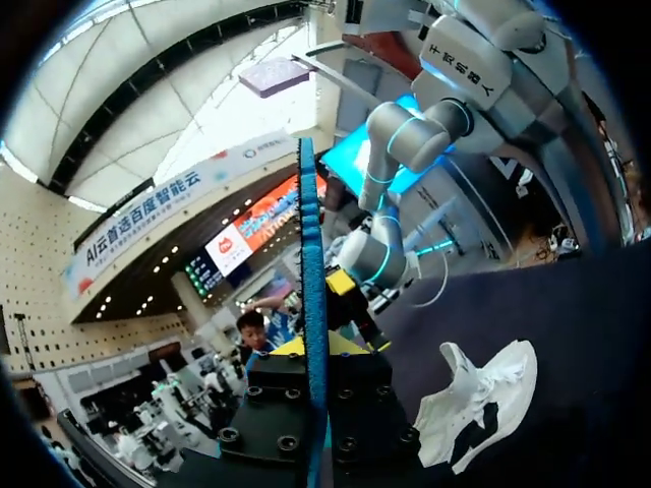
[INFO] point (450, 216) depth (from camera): 8.7 feet.
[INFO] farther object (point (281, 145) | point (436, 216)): Point (281, 145).
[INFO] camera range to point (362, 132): 5.0 feet.
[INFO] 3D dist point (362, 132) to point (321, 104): 12.3 feet.
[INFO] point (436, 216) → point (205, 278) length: 21.2 feet.
